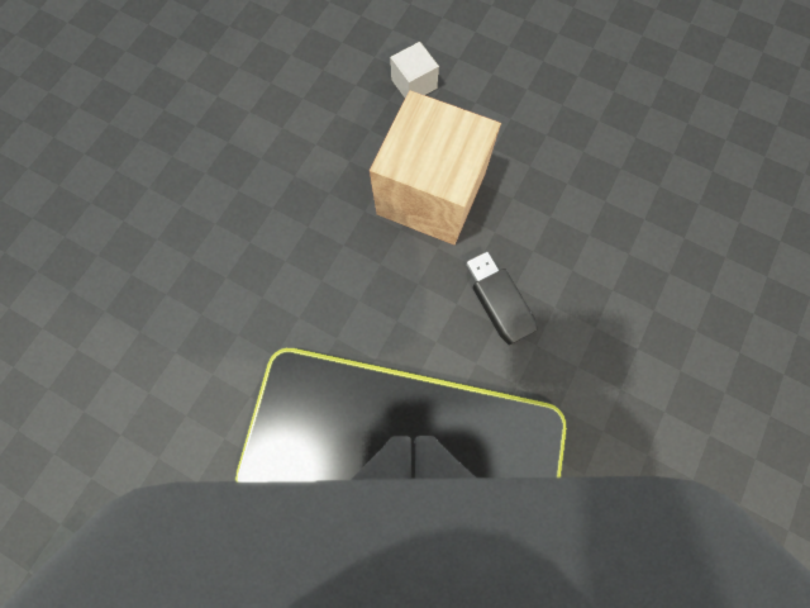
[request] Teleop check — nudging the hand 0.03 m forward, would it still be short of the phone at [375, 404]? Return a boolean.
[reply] true
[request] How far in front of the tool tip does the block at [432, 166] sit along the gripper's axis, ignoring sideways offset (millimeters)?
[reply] 86 mm
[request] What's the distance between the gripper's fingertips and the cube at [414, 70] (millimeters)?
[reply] 203 mm
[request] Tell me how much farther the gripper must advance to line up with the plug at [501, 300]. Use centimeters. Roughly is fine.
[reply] 9 cm
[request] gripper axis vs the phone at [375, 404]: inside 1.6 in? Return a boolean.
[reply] true
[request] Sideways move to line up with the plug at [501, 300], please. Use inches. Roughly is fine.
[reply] right: 2 in
